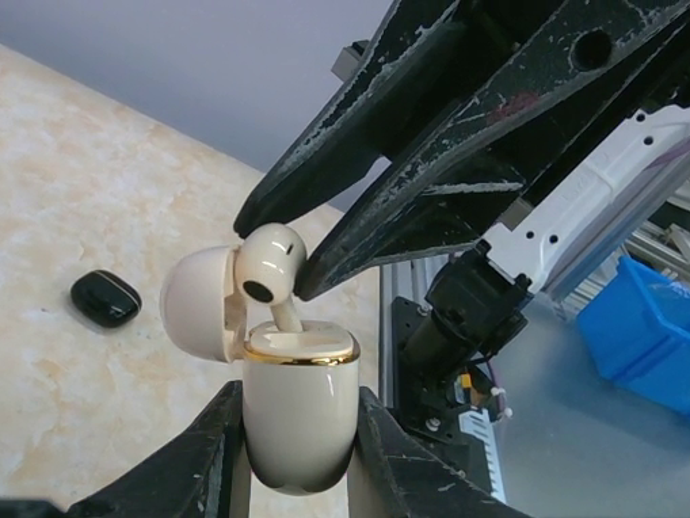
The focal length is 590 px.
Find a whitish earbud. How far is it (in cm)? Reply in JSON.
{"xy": [273, 250], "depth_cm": 12.5}
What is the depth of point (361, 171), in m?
0.159
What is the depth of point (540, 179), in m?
0.180
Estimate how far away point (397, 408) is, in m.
0.559
